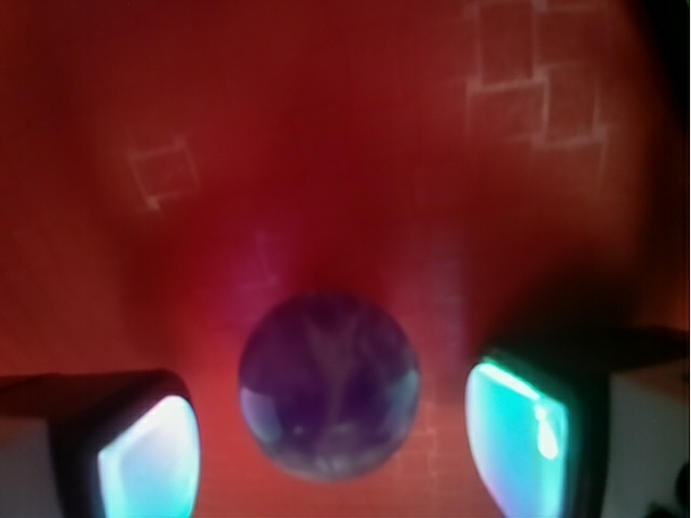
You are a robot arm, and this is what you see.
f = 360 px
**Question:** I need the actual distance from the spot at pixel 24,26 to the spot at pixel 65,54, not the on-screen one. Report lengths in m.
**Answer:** My estimate is 0.010 metres.

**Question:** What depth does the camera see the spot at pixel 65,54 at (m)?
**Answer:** The camera is 0.057 metres from the spot at pixel 65,54.

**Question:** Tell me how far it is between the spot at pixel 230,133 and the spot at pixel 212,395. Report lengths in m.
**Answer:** It comes to 0.063 metres.

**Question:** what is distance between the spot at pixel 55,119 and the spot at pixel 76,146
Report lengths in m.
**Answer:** About 0.006 metres, straight-line.

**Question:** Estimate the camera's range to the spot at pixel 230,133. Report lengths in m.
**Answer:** Depth: 0.061 metres.

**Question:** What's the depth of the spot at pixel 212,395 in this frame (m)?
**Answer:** The spot at pixel 212,395 sits about 0.088 metres away.

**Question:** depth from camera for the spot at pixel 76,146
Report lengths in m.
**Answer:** 0.064 metres.

